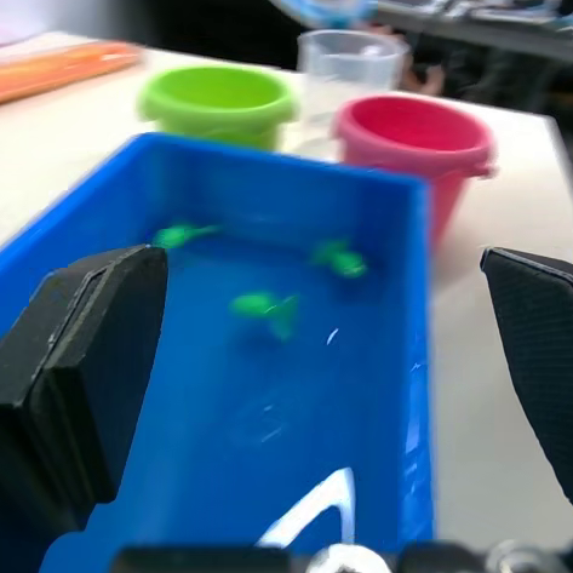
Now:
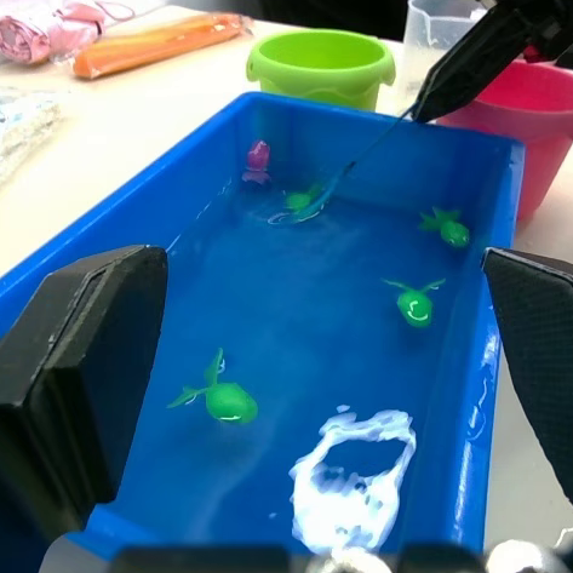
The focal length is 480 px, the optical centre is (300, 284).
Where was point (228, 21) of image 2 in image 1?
[117, 50]
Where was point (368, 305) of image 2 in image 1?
[288, 358]
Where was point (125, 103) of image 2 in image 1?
[4, 140]
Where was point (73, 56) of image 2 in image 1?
out of view
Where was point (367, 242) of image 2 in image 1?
[281, 288]
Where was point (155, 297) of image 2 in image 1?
on the gripper
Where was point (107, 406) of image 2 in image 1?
on the gripper
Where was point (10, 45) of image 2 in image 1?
out of view
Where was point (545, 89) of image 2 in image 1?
[439, 125]
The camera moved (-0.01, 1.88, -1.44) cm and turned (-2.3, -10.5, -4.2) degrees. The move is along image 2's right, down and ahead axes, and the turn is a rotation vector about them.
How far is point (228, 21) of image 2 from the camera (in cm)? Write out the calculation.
Same point in image 1: (117, 50)
Lens distortion: small
With the camera's turn undone = (117, 50) rotated by (2.3, 10.5, 4.2) degrees = (227, 28)
Shift in y = 28 − 21 = 7 px, too small to triangulate
Depth by eye ≈ 71.2 cm
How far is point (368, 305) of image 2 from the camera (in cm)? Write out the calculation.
Same point in image 1: (288, 358)
Lens distortion: small
With the camera's turn undone = (288, 358) rotated by (2.3, 10.5, 4.2) degrees = (372, 341)
Shift in y = 341 − 305 = 36 px
Pixels from centre = 341 − 284 = 57 px
Depth = (focal length × move down − pixels from centre × move ahead) / shift = (480 × 1.88 − 57 × (-1.44)) / 36 = (902.4 − (-82.08)) / 36 = 984.48 / 36 = 27.3 cm
